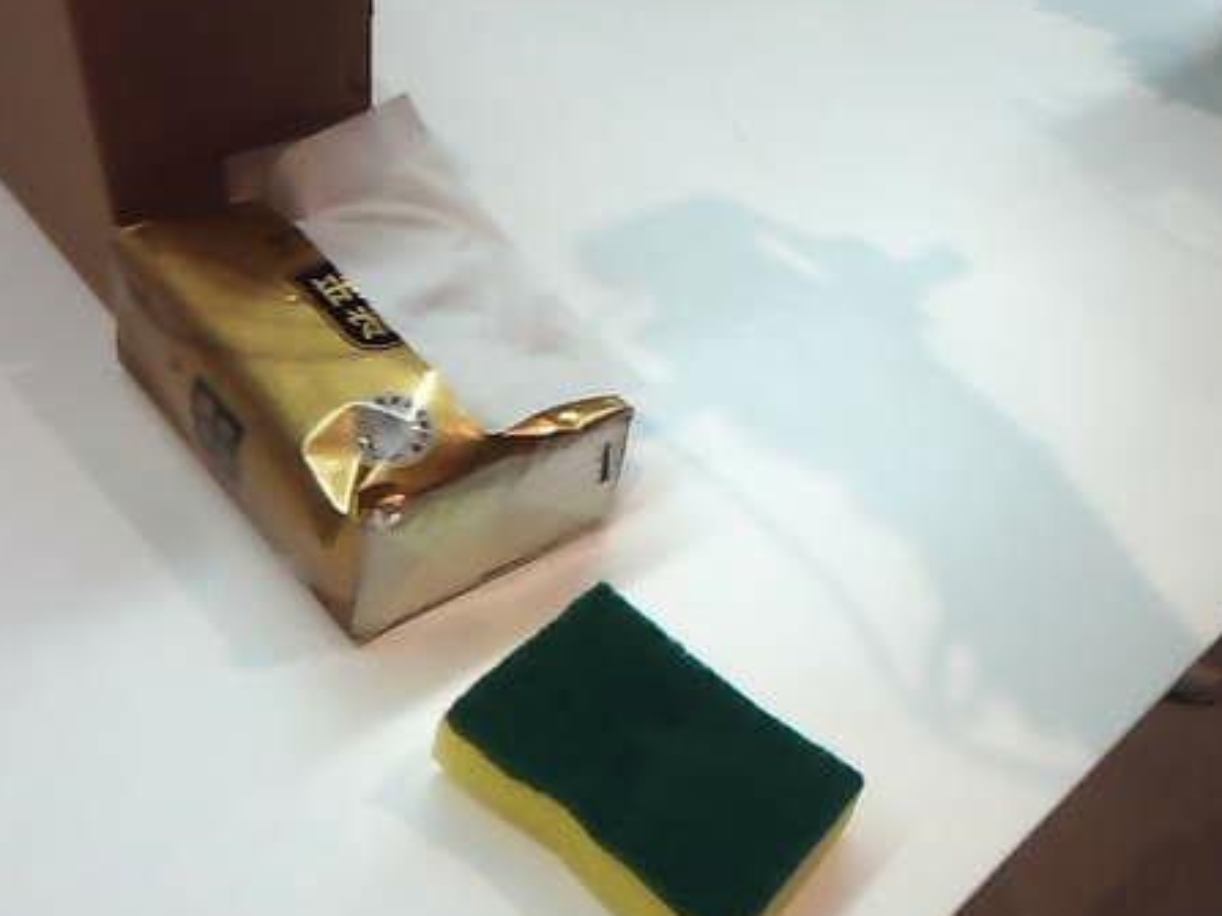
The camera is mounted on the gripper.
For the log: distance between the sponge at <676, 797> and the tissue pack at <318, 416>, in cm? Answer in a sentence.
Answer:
It comes to 14.7 centimetres.
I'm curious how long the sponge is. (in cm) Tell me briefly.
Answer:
About 10.4 centimetres.
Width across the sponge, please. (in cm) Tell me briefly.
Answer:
Best guess: 6.9 centimetres.
